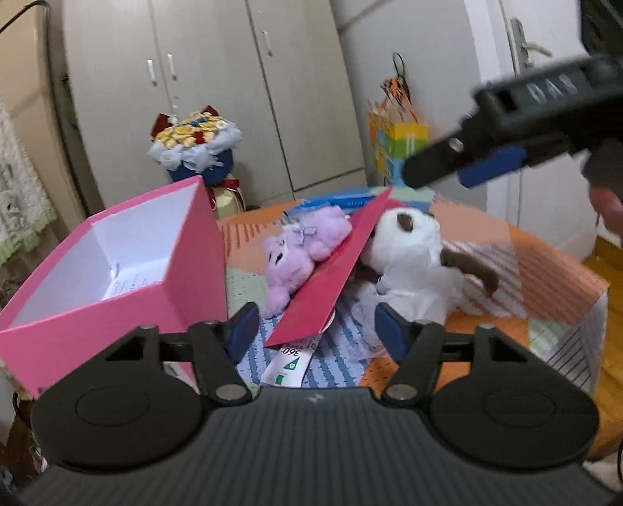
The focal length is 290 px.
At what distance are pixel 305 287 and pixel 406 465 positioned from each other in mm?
221

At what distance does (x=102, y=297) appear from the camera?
330mm

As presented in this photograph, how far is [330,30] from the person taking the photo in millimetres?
947

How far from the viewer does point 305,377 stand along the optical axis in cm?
19.6

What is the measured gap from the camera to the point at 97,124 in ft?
2.379

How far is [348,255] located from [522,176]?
2.393ft

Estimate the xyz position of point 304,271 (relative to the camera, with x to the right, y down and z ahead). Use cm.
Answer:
(-0.9, 2.8, 26.3)

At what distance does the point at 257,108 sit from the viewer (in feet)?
3.136

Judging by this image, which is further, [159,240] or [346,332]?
[159,240]

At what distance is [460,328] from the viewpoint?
203 mm

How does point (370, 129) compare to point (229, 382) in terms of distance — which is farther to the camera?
point (370, 129)

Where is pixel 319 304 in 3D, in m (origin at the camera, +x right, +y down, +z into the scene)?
(0.003, 0.045, 0.203)

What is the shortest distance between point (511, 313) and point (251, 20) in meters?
1.135

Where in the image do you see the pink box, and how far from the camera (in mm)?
(117, 272), 382 mm

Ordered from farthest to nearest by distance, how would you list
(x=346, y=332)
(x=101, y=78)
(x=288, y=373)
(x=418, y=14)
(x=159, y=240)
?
(x=101, y=78) → (x=418, y=14) → (x=159, y=240) → (x=346, y=332) → (x=288, y=373)

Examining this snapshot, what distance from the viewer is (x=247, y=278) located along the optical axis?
0.333 metres

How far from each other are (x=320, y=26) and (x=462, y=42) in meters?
0.642

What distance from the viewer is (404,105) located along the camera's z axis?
0.788 m
